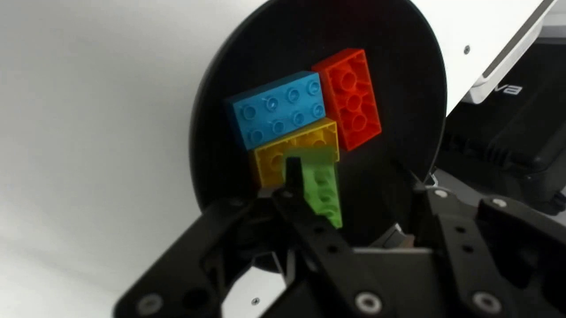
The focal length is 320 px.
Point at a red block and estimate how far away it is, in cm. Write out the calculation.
Position in the image: (353, 100)
Edges: (336, 53), (364, 142)
Apparent size = √((364 − 336)² + (142 − 53)²) = 93 px
True size ≈ 5.8 cm
Depth = focal length × true size ÷ apparent size = 320 × 5.8 ÷ 93 = 20.0 cm
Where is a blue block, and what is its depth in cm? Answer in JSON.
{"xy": [278, 110], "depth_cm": 17.9}
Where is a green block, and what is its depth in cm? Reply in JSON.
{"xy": [326, 190], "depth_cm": 16.9}
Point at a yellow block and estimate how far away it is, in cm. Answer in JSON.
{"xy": [270, 167], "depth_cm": 18.4}
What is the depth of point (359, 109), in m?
0.199
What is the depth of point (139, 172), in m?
0.208
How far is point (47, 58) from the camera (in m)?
0.170
